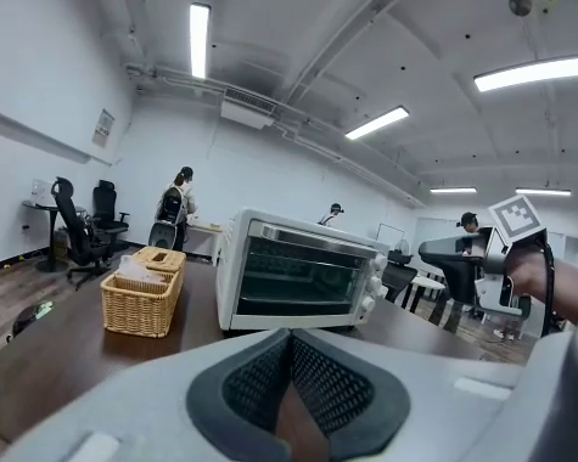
Input: Tell me the distance from the camera to the spot at pixel [370, 82].
Output: Roughly 2.47 m
Input: I wonder if the spot at pixel [422, 91] is further away from the camera than the spot at pixel [325, 196].
Output: No
Input: Locate an oven with one point. It may not be in the frame, in which case answer "can't see it".
Output: [296, 272]
